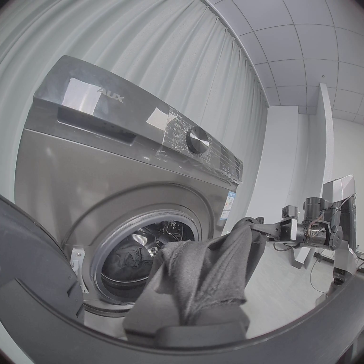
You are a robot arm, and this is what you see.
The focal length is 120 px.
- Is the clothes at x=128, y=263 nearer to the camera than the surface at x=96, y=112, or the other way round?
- The nearer one is the surface at x=96, y=112.
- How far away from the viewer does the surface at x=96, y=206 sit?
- Depth: 18 cm.
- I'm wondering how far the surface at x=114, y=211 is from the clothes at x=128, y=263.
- Just about 38 cm.
